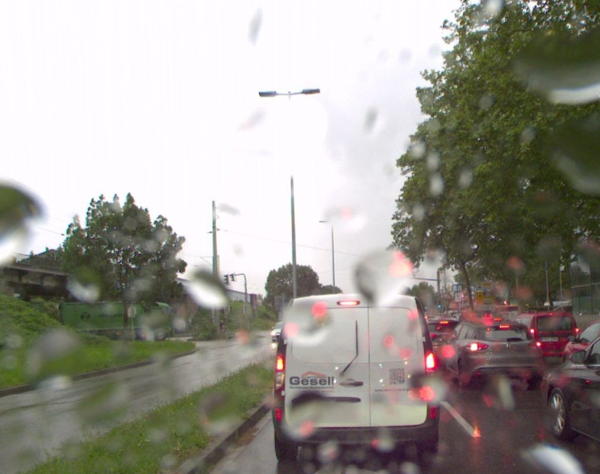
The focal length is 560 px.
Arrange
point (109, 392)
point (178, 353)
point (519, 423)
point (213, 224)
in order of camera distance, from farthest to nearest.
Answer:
point (213, 224) > point (178, 353) > point (109, 392) > point (519, 423)

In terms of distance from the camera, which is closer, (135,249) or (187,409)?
(187,409)

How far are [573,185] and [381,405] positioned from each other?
17363 mm

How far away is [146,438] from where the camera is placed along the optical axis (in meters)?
6.11

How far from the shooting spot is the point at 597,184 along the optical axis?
16807 mm

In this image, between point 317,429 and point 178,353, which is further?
point 178,353

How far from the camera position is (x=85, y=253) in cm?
3260

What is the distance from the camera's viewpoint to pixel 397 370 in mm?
5403

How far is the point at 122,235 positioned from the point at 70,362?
11.6 meters

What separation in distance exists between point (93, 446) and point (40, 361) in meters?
19.7

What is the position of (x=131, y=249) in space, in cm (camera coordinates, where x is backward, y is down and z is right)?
(-3202, 83, -903)

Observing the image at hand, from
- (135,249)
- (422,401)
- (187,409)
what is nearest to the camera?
(422,401)

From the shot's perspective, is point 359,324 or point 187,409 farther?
point 187,409

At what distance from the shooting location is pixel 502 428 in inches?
414

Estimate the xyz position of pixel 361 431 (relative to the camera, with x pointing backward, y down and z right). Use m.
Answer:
(-5.24, 1.88, 0.62)

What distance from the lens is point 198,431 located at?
6.43 m

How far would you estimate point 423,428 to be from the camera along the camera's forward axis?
5264 mm

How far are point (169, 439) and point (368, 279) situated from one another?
2872 mm

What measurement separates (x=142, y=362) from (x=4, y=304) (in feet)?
46.6

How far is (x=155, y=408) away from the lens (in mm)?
10576

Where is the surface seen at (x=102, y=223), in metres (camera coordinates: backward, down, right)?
(-32.84, -0.56, -10.74)

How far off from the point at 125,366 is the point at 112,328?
31.6m

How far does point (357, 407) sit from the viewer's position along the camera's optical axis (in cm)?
535
